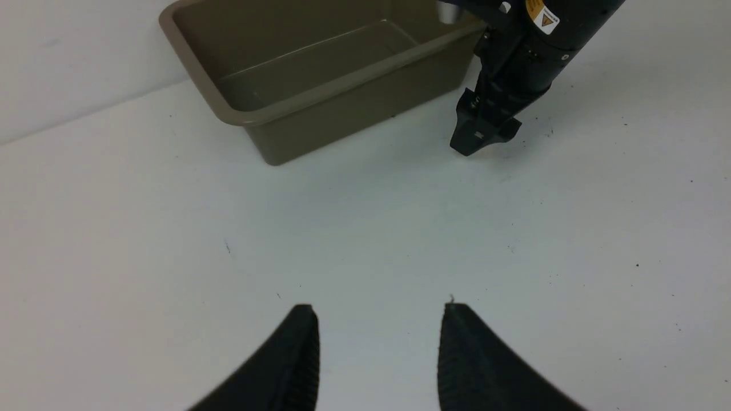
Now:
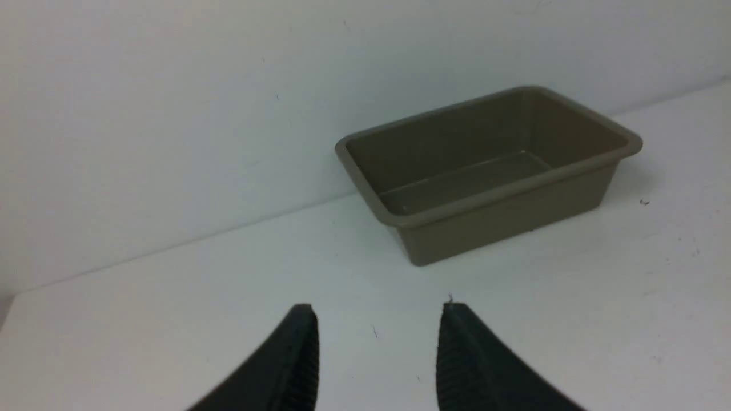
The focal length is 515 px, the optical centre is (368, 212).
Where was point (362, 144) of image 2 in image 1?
[193, 16]
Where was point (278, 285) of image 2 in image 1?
[106, 199]
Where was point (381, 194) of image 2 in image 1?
[226, 77]
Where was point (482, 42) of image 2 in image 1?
out of view
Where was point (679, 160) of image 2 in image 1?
hidden
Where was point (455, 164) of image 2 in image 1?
[310, 38]
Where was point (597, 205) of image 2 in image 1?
[458, 85]
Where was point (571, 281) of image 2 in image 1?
[434, 170]
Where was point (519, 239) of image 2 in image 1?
[382, 126]
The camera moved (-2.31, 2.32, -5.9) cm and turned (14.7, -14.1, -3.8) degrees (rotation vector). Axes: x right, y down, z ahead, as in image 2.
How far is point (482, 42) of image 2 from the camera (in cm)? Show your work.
Same point in image 1: out of view, so can't triangulate
Depth by eye: about 67.6 cm
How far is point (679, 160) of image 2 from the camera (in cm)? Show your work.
Same point in image 1: hidden, so can't triangulate
Depth by eye: about 67.3 cm
